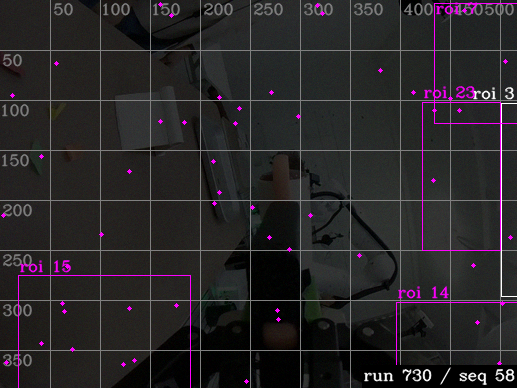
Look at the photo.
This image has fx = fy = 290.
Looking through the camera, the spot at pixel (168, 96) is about 48.6 cm away.
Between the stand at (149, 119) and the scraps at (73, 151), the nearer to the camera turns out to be the scraps.
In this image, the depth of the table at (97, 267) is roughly 33.4 cm.
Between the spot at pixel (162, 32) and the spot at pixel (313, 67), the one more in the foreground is the spot at pixel (162, 32).
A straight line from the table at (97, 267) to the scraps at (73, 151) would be 15.3 cm long.
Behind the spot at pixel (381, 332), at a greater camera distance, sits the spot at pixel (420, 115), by 270.8 cm.
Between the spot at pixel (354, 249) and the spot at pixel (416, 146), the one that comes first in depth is the spot at pixel (416, 146).
